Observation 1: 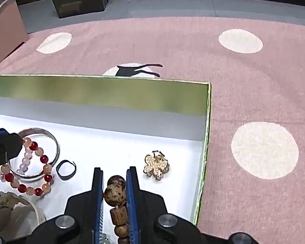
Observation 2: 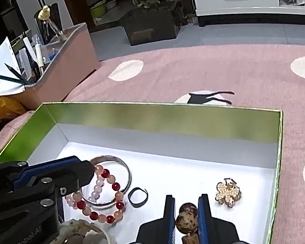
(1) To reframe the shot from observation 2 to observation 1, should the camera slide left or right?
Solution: right
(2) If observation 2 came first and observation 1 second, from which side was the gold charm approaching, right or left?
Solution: right
